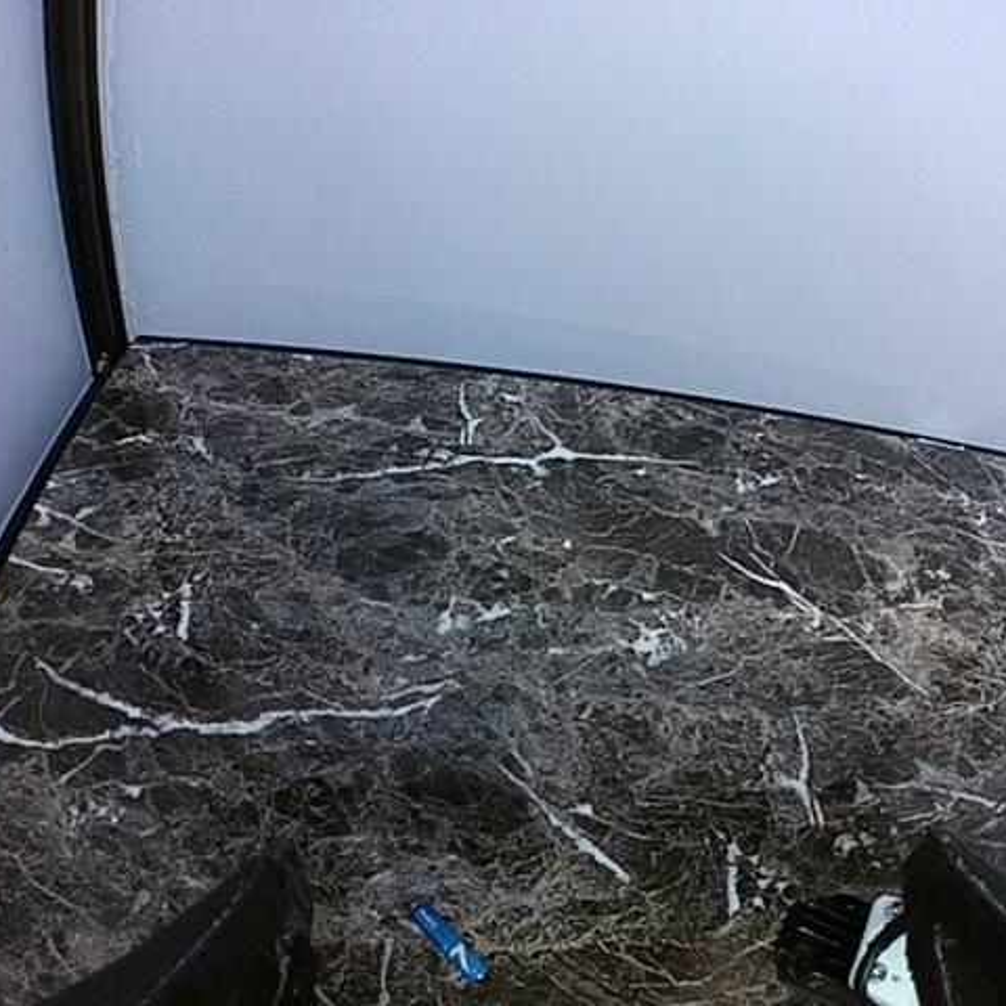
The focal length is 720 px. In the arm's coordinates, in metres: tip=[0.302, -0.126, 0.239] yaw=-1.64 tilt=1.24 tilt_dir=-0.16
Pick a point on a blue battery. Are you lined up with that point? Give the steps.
Blue battery: pixel (447, 948)
Where the gripper would land if lowered straight down: below the image
Offset right in the image ≈ -0.023 m
Offset up in the image ≈ -0.014 m (measured parallel to the ground, though from here the point appears above the landing spot)
Image right, in the arm's axes = (cos(yaw), sin(yaw)) = (cos(-1.64), sin(-1.64)) = (-0.069, -0.998)
Image up, in the arm's axes = (-sin(yaw), cos(yaw)) = (0.998, -0.069)
Move = offset right × image right + offset up × image up = -0.023 × (-0.069, -0.998) + (-0.014) × (0.998, -0.069) = (-0.012, 0.024) m
Target = tip + move = (0.302, -0.126) + (-0.012, 0.024) = (0.290, -0.102) m
Distance to move = √((-0.012)² + 0.024²) = 0.027 m
Lined up (within 0.02 m)? 0.027 ≥ 0.02, so no
